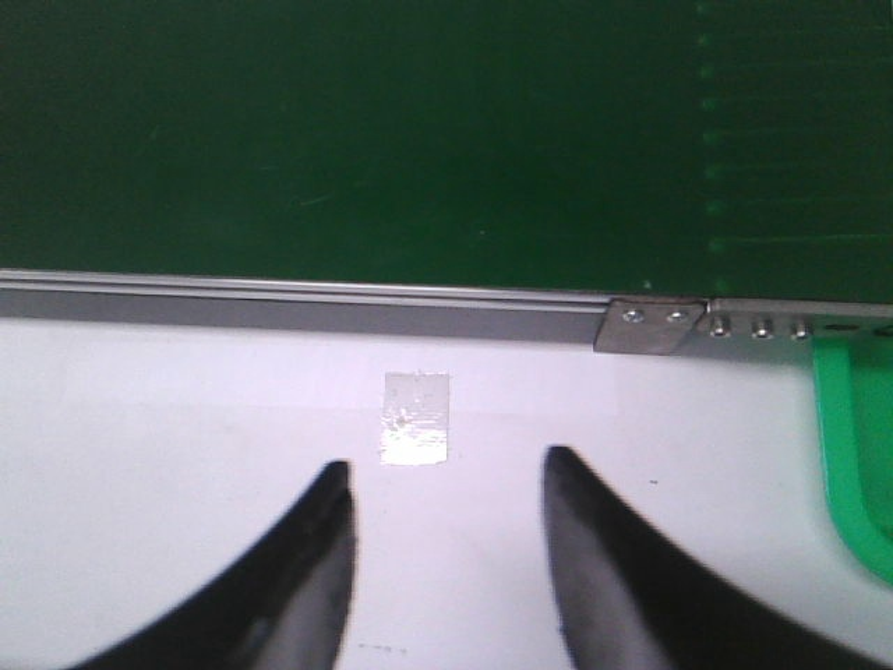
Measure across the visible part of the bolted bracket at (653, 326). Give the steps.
Physical span ≈ 3.5 cm
Edge pixels: (600, 326), (694, 326)
Apparent span = 694 - 600 = 94 px
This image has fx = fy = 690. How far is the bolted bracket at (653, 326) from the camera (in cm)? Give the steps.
Depth = focal length * physical span / apparent span = 690 * 3.5 / 94 = 25.7 cm
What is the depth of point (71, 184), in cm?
28.5
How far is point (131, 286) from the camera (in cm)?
28.2
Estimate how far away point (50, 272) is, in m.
0.275
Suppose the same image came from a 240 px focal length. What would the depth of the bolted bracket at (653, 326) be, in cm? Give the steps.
Depth = focal length * physical span / apparent span = 240 * 3.5 / 94 = 8.9 cm
